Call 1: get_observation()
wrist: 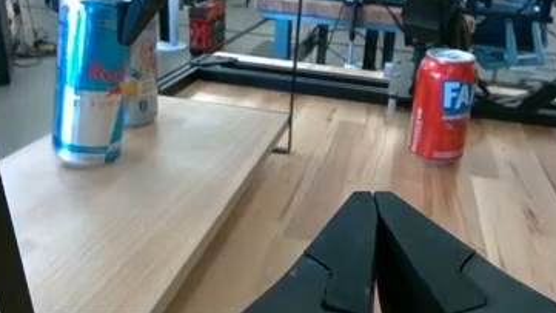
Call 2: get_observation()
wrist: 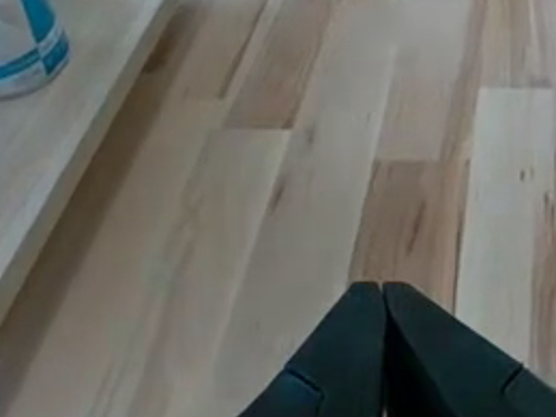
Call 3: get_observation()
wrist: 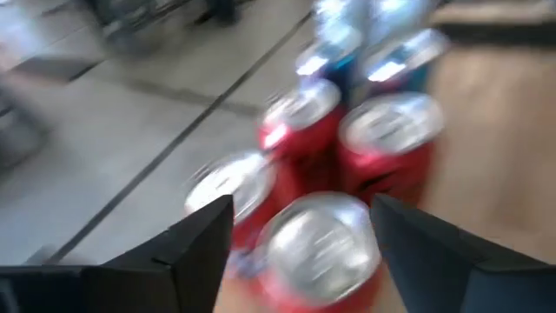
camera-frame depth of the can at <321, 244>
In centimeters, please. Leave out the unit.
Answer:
13.3
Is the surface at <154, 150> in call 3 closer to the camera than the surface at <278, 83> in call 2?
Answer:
no
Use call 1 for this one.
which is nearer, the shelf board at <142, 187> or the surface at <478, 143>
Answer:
shelf board at <142, 187>
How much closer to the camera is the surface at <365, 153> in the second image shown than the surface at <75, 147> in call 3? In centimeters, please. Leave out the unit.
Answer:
171.9
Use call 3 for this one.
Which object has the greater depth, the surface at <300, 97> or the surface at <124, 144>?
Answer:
surface at <124, 144>
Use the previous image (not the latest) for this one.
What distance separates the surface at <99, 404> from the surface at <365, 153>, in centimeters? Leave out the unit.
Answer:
15.8
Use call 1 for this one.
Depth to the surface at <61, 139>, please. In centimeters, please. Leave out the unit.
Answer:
41.6
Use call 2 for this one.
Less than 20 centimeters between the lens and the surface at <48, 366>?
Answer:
no
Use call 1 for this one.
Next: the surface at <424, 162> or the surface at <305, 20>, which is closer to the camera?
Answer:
surface at <424, 162>
